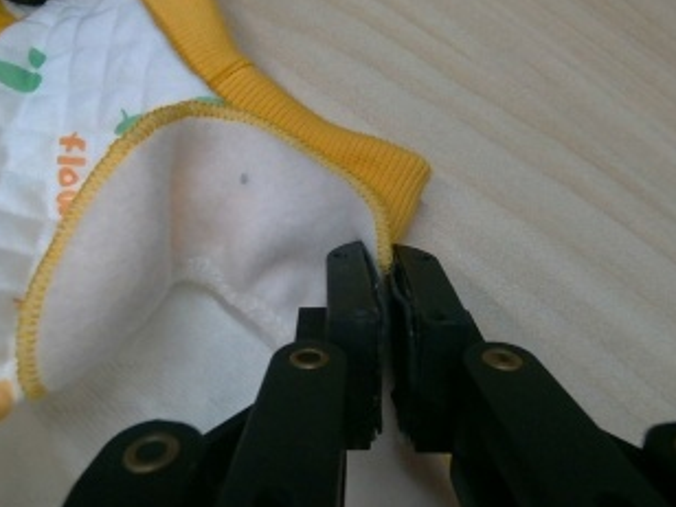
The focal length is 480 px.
Q1. Work out which of point (591, 321) and point (393, 66) is closer to the camera. Reply in plain English.
A1. For point (591, 321) versus point (393, 66), closer to the camera is point (591, 321).

Q2. Distance of point (393, 18) from the lens (centimeters)? Reply in plain English.
A2. Point (393, 18) lies at roughly 14.0 centimetres from the camera.

Q3. I'd like the distance from the camera to point (477, 34). [centimeters] Reply in plain English.
A3. In camera coordinates, point (477, 34) has a depth of 13.7 centimetres.

Q4. Check the photo: how much farther is point (5, 55) than point (84, 299) (centimeters)? Reply in plain English.
A4. With point (84, 299) set to zero depth, point (5, 55) sits at 3.8 centimetres.

Q5. How far does the camera sit from point (42, 47) (centimeters)? Reply in plain English.
A5. The distance from the camera to point (42, 47) is 12.0 centimetres.

